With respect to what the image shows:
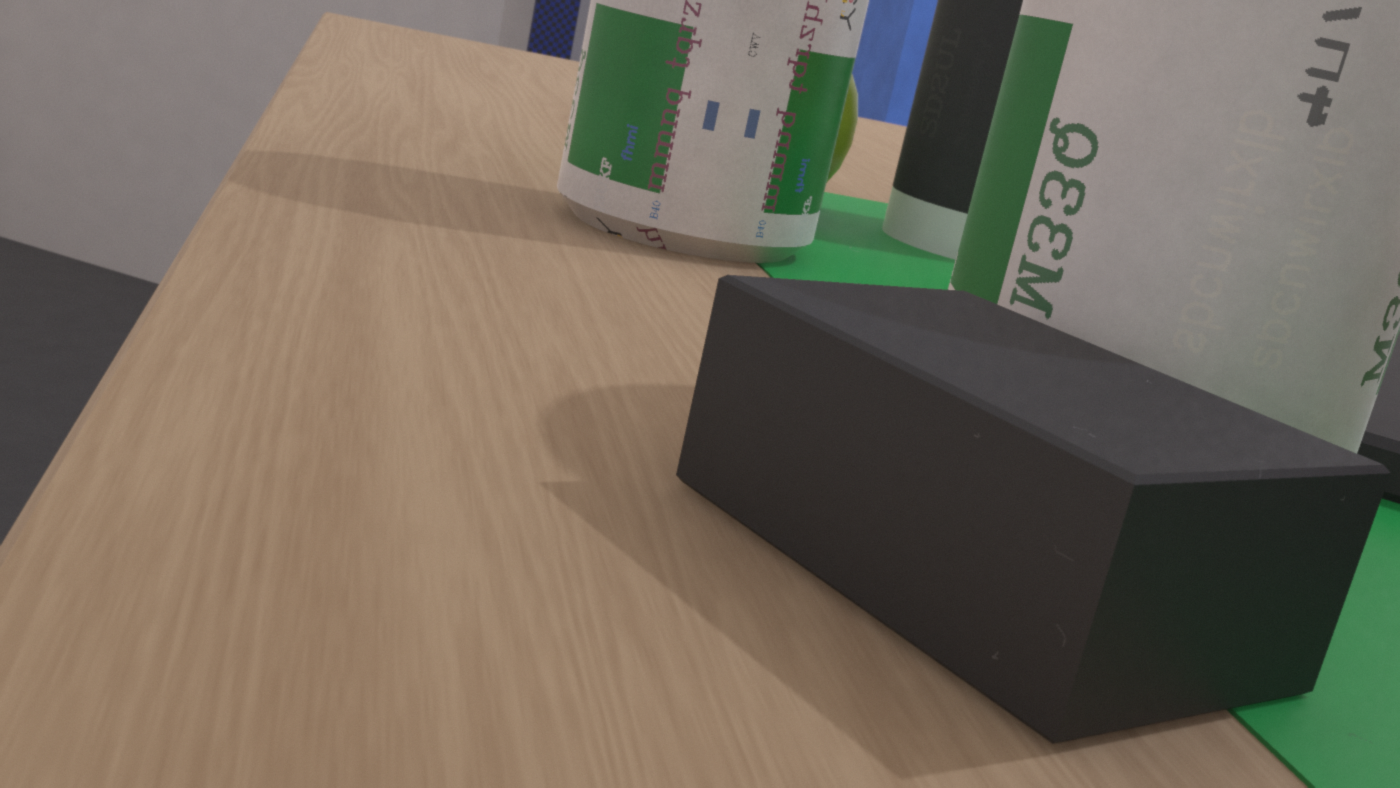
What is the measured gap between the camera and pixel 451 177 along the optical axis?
428 millimetres

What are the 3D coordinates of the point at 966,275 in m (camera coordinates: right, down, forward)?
(0.045, -0.020, 0.252)

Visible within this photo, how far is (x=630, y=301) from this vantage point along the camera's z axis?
32.3 cm

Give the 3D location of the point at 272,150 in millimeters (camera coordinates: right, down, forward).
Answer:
(-118, -67, 409)

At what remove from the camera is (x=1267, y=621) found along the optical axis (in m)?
0.174

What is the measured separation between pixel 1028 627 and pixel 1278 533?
1.29 inches

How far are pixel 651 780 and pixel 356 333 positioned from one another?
13.9 centimetres

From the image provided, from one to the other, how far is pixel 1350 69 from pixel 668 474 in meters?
0.114

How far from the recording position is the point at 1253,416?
189 millimetres

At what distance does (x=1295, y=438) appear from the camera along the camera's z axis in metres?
0.182

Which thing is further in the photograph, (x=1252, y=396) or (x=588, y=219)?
(x=588, y=219)

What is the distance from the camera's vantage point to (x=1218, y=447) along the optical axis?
0.169 meters

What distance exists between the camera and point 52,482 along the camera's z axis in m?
0.172

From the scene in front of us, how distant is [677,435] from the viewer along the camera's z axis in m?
0.238

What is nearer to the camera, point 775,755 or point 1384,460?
point 775,755

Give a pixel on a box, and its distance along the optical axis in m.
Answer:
(1028, 500), 0.161 m

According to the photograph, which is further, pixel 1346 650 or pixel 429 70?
pixel 429 70

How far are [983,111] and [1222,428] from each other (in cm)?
29.8
